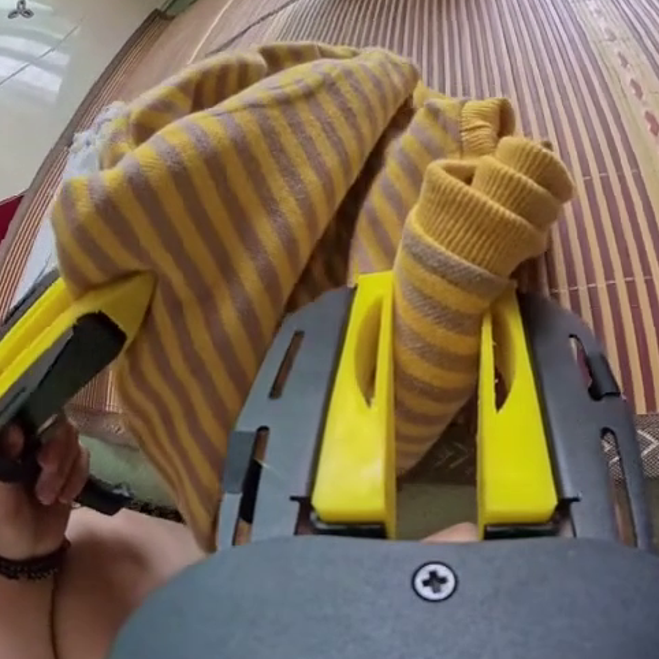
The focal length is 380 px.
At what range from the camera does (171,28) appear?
1410 millimetres

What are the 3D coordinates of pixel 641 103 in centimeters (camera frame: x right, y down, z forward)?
(26.4, -20.4, 22.1)

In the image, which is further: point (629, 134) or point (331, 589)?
point (629, 134)

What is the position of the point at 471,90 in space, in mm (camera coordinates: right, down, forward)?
(136, -254, 336)

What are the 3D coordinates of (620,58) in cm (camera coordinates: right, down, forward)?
(27.1, -27.5, 24.2)

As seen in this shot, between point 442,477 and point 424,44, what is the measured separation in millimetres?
500

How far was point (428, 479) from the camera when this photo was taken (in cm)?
26.2

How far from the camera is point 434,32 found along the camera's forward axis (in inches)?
15.86

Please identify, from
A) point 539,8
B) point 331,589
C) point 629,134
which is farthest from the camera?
point 539,8

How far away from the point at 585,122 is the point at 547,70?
0.297 ft

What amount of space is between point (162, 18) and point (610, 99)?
2.168 m

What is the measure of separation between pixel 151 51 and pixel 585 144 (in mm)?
1886

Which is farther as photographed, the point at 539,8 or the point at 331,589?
the point at 539,8

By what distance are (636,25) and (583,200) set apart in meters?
0.261

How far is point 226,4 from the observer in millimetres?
1079

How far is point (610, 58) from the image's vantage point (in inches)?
9.76

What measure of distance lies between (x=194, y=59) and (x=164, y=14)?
1.106 meters

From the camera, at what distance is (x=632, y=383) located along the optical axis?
0.192 m

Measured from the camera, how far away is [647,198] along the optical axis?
207 mm

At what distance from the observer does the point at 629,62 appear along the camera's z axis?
0.235m

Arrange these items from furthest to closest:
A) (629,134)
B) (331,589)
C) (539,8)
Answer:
(539,8) → (629,134) → (331,589)

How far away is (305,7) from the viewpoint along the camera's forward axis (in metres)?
0.648
